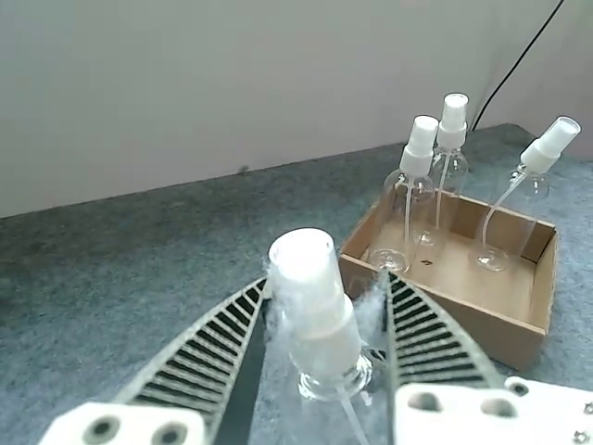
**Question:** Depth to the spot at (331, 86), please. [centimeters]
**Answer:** 50.3

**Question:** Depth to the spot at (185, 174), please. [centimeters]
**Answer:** 47.9

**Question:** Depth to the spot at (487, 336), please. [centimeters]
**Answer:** 29.8

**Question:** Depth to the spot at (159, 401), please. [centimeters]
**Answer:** 8.3

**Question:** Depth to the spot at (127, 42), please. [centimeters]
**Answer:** 37.8

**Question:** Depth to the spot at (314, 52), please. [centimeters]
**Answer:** 46.7

